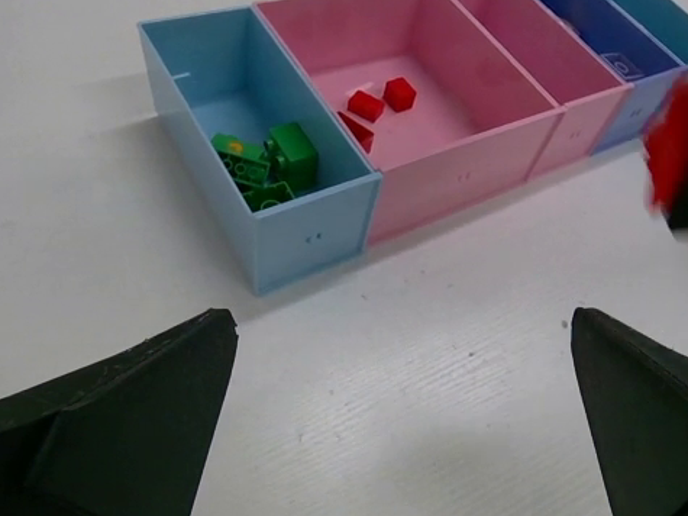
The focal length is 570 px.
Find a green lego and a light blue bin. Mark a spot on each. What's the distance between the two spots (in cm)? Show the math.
Green lego: pixel (293, 155), depth ≈ 35.2 cm
Light blue bin: pixel (219, 70), depth ≈ 39.0 cm
Difference across the image ≈ 8.9 cm
Depth difference = 39.0 - 35.2 = 3.8 cm
Distance = sqrt(difference across the image^2 + depth difference^2) = sqrt(8.9^2 + 3.8^2) = 9.7 cm
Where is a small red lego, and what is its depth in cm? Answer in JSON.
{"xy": [364, 105], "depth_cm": 42.6}
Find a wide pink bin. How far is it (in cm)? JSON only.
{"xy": [470, 141], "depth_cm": 33.8}
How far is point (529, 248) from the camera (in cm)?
40.0
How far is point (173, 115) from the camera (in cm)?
35.1
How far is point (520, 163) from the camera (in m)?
0.41
